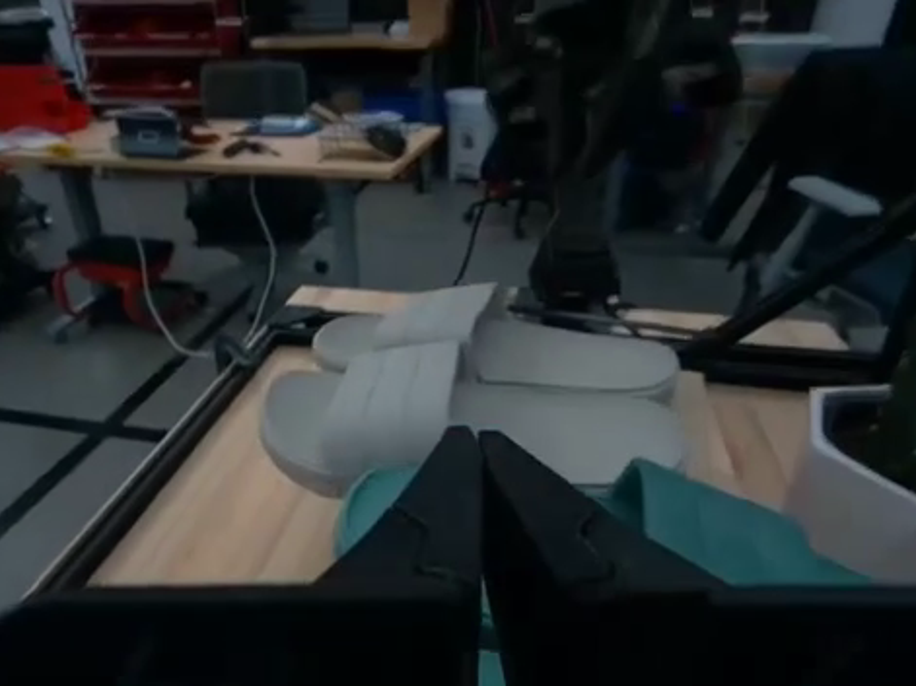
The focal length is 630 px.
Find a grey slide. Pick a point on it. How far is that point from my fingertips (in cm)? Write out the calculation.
Where the fingertips would meet: at (475, 465), depth ≈ 11.0 cm
Grey slide: at (358, 420), depth ≈ 34.0 cm
Ahead = object depth - fingertip depth = 34.0 - 11.0 = 23.0 cm
Right of the fingertips ≈ -4.1 cm
Down from the fingertips ≈ 1.6 cm
Distance = √(ahead² + right² + down²) = √(23.0² + (-4.1)² + 1.6²) = 23.4 cm
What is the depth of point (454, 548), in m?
0.065
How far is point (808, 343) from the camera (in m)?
0.792
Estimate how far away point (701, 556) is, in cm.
23.7
